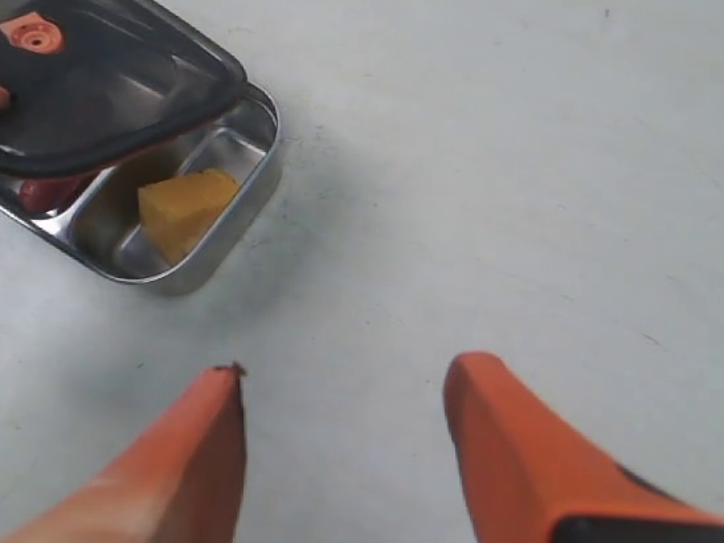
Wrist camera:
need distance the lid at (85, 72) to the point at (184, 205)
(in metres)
0.123
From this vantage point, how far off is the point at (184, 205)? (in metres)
0.404
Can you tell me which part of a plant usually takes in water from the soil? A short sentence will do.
The roots usually take in water from the soil.
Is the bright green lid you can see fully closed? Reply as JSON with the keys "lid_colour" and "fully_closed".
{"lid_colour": "dark grey or black, not bright green", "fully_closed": false}
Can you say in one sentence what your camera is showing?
A metal container holding a yellow block and something red sits partly covered by a dark lid on a pale surface, with my two orange gripper fingers in front.
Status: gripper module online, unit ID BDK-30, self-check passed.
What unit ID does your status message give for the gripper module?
The unit ID is BDK-30.
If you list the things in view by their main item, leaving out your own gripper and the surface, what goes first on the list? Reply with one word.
Container
